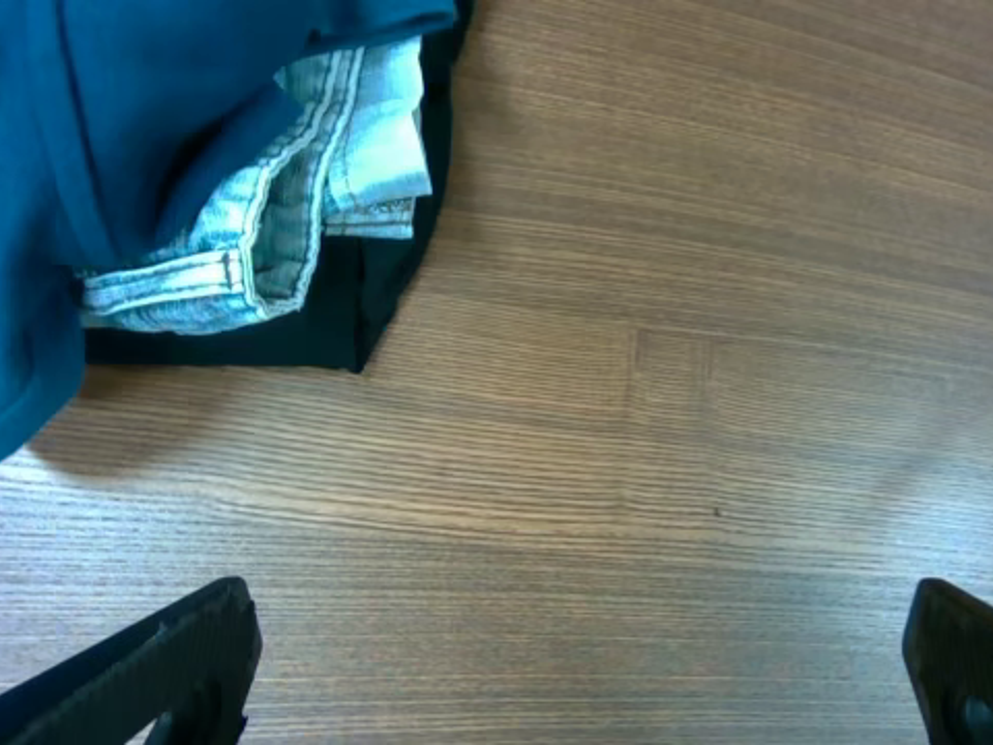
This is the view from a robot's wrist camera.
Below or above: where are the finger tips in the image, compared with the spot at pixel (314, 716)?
Above
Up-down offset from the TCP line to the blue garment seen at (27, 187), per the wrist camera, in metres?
Up by 0.043 meters
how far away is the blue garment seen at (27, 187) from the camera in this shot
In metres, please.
Approximately 0.157 meters
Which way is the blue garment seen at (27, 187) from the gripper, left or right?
Left
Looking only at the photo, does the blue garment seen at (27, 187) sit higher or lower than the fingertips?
Higher
